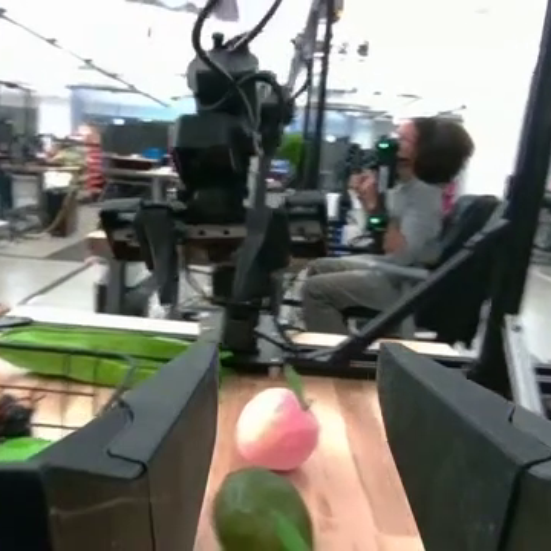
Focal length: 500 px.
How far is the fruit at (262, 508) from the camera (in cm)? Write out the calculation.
Physical span ≈ 6.7 cm
Opposite edges: (213, 508), (306, 508)
Span in the image = 306 - 213 = 93 px
Distance = focal length × physical span / span in the image = 500 × 6.7 / 93 = 36.0 cm
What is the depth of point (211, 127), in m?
0.376
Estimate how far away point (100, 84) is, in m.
5.094
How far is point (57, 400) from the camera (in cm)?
57.8
